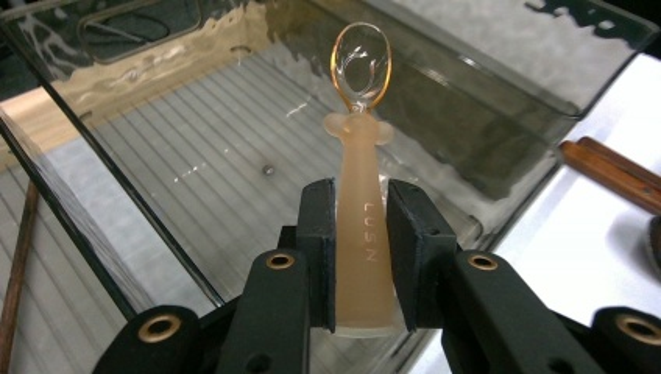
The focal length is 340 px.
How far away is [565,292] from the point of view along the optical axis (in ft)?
0.65

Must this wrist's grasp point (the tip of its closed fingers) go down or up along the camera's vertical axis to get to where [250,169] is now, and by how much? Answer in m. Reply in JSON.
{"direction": "up", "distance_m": 0.020}

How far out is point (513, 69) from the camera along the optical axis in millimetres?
316

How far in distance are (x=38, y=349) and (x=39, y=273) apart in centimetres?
4.0

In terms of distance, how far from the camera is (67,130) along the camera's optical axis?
0.23 m

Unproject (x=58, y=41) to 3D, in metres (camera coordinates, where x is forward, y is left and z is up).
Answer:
(0.203, 0.165, 0.088)

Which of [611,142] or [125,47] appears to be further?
[611,142]

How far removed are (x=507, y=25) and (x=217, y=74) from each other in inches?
10.18

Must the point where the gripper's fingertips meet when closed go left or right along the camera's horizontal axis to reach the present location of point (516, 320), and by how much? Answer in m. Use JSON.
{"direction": "right", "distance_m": 0.019}

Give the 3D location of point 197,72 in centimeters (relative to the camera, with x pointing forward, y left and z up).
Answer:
(27.8, 11.0, 9.4)

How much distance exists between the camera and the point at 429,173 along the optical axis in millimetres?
237

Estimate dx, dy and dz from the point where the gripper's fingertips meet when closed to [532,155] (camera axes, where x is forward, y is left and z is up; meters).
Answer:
(0.058, -0.093, 0.024)

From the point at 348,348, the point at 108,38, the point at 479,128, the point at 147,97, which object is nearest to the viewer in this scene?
the point at 348,348

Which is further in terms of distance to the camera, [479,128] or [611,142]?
[611,142]

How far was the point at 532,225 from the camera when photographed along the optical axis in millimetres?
223

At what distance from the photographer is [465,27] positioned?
0.33 metres

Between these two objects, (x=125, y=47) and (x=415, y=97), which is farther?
(x=125, y=47)

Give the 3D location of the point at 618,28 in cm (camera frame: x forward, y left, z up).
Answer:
(24.4, -20.9, 11.5)

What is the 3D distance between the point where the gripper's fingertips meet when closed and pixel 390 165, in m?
0.13

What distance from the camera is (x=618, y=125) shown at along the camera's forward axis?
0.28 meters

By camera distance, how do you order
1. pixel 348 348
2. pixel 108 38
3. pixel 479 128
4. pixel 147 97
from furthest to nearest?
pixel 147 97
pixel 108 38
pixel 479 128
pixel 348 348

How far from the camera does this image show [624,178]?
0.788 ft

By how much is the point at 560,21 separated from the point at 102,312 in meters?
0.37

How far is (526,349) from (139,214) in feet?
0.69

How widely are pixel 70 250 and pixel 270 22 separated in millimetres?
220

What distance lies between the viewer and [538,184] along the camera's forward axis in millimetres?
149

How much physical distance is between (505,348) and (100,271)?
116mm
